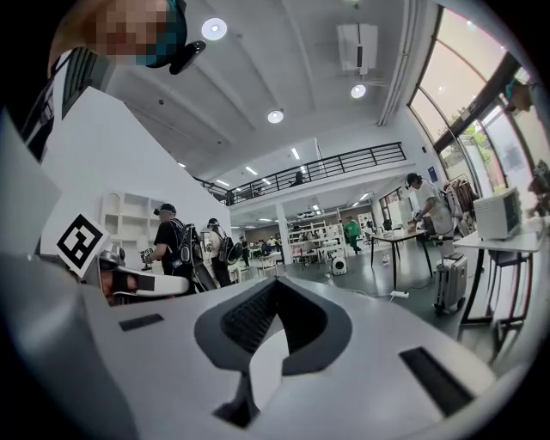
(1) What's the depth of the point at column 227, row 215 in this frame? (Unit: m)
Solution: About 3.628 m.
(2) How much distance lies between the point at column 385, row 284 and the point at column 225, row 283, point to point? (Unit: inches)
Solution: Roughly 111.9 in.
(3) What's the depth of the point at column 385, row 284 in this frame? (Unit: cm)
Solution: Its depth is about 161.5 cm.
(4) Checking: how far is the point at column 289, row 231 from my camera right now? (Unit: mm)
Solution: The camera is 5255 mm from the point at column 289, row 231.
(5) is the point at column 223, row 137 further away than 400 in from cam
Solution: No
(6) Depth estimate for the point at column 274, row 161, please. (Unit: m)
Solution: It's about 7.652 m away.
